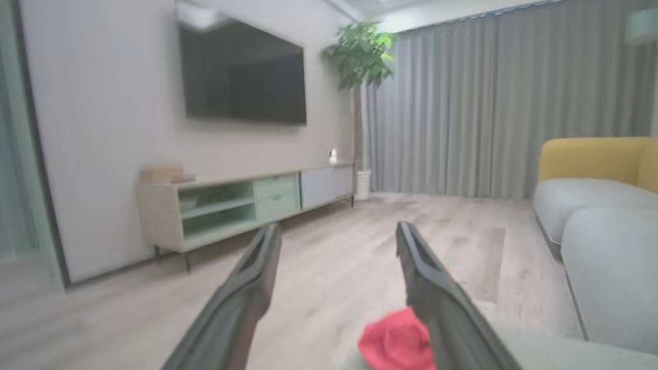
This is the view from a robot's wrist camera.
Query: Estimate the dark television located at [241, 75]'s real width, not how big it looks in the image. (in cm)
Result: 70.3 cm.
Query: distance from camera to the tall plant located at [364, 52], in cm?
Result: 296.7 cm.
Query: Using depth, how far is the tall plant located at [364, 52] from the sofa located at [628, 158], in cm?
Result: 242.7 cm.
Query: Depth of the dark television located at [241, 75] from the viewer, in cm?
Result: 209.7 cm.
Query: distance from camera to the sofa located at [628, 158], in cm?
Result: 209.4 cm.
